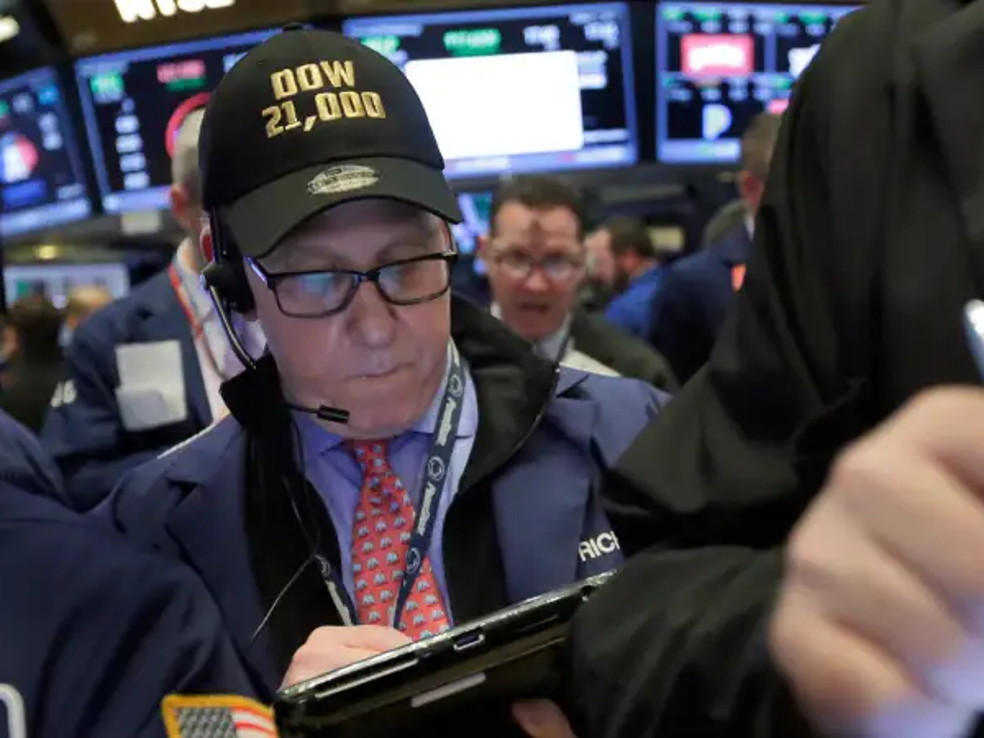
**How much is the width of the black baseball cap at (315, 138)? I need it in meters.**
0.17 m

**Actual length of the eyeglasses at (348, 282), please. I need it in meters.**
0.13 m

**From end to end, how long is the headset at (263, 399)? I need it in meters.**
0.28 m

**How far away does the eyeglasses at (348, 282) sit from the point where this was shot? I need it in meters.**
1.56 m

